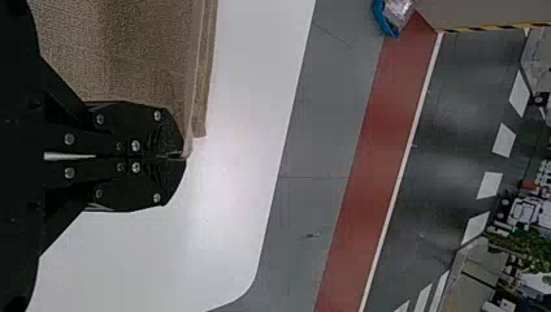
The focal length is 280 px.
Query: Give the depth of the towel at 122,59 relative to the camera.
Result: Approximately 24.6 centimetres.
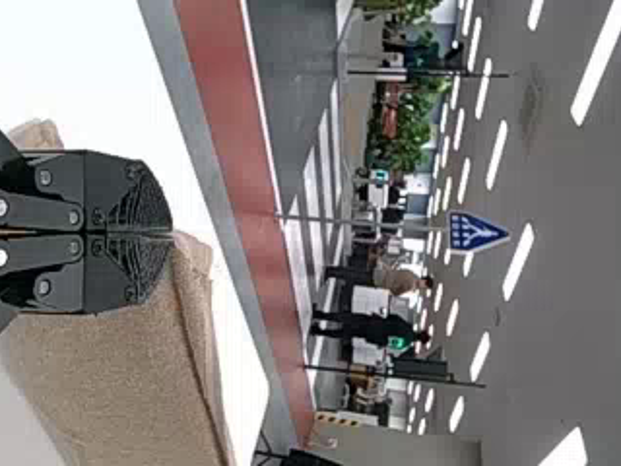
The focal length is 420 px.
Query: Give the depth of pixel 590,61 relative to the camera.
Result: Approximately 368.4 centimetres.
